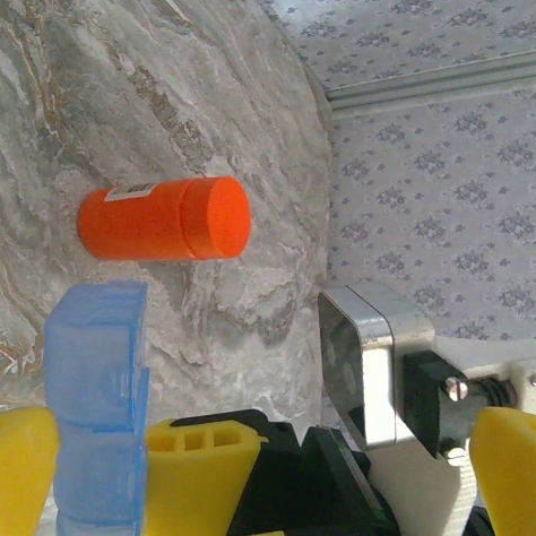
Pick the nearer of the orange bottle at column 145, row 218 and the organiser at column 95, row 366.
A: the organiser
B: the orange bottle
A
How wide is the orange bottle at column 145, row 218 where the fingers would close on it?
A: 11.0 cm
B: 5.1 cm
B
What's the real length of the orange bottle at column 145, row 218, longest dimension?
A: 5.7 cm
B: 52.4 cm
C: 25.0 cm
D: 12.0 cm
D
